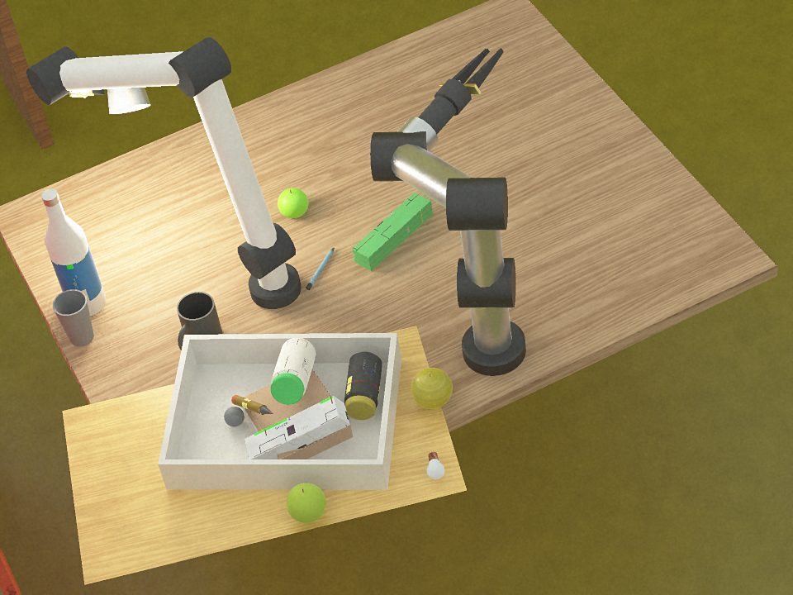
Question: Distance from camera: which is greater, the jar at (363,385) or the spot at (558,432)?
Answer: spot at (558,432)

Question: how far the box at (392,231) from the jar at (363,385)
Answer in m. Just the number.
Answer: 0.41

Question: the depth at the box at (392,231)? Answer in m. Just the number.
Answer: 3.72

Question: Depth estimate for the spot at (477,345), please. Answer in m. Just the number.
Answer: 3.49

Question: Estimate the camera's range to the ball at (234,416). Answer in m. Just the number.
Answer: 3.45

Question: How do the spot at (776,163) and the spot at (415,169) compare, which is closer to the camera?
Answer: spot at (415,169)

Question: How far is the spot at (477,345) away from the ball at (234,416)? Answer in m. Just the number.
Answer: 0.46

